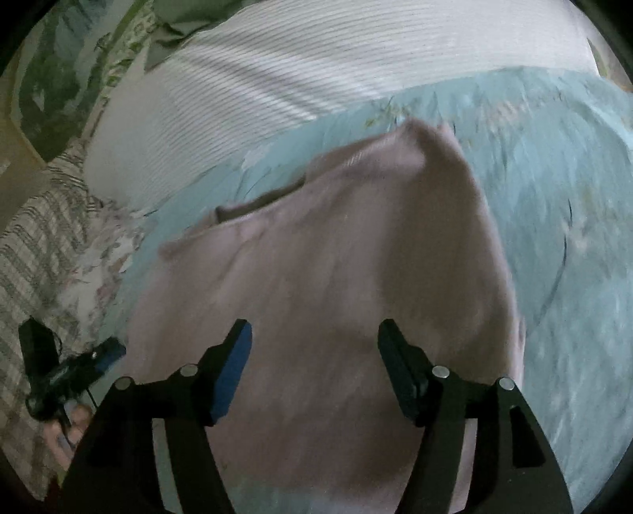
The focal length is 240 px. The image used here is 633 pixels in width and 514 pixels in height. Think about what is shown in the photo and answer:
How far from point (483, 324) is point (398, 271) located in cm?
7.1

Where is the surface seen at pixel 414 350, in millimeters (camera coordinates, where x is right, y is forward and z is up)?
(41, 86, -35)

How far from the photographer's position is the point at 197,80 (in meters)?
0.313

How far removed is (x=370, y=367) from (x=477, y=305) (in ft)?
0.239

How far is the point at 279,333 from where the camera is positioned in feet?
0.623

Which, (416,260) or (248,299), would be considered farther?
(248,299)

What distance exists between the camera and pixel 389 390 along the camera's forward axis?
0.390 ft

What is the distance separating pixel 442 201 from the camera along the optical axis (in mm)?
163

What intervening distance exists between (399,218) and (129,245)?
0.793 meters

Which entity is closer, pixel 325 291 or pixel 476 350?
pixel 476 350

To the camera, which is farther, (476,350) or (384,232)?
(384,232)

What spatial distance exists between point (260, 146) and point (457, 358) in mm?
473

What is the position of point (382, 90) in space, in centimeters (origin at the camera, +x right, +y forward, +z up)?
(11.8, 31.8, 28.2)

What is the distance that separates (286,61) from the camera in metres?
0.291

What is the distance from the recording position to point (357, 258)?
18.9 cm

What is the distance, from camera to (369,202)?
0.694ft

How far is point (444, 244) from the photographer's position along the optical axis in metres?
0.147
